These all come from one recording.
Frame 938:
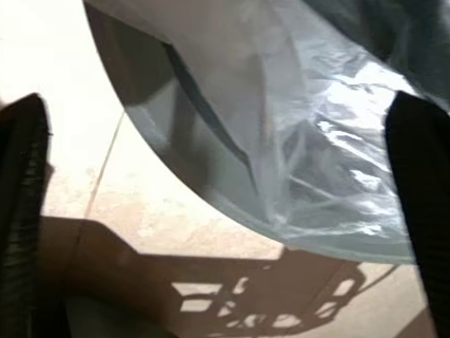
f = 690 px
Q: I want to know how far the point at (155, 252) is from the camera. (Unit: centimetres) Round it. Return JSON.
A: {"estimate_cm": 68}
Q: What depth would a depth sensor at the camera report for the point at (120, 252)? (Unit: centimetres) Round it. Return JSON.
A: {"estimate_cm": 67}
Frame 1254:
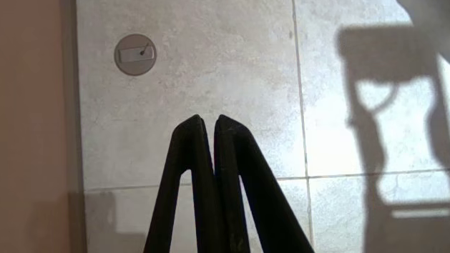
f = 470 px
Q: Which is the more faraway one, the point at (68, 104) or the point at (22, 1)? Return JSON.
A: {"estimate": "point at (68, 104)"}
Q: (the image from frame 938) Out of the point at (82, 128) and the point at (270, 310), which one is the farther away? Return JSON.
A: {"estimate": "point at (270, 310)"}
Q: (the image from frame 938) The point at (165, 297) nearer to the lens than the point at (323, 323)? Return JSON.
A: {"estimate": true}
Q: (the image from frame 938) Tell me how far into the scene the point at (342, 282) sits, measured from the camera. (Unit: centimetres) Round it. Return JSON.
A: {"estimate_cm": 82}
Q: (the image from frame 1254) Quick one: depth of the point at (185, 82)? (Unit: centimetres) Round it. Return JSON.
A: {"estimate_cm": 64}
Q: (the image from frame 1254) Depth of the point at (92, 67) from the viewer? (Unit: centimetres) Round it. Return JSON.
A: {"estimate_cm": 64}
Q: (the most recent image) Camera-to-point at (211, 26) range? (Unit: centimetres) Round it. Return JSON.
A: {"estimate_cm": 65}
